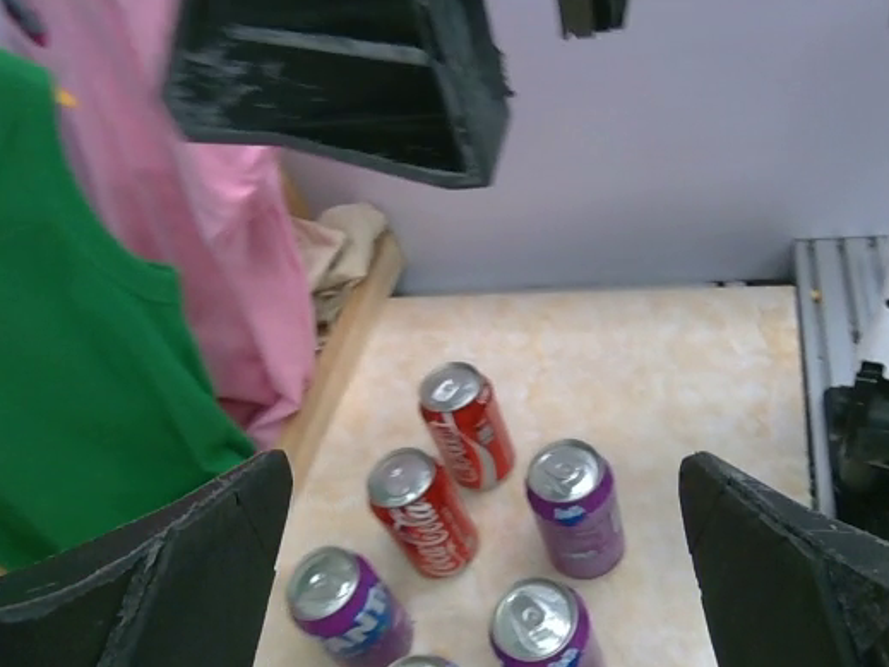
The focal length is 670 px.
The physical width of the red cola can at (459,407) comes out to 60 millimeters.
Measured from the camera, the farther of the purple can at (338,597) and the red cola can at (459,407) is the red cola can.
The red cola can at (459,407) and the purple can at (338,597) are 172 millimeters apart.
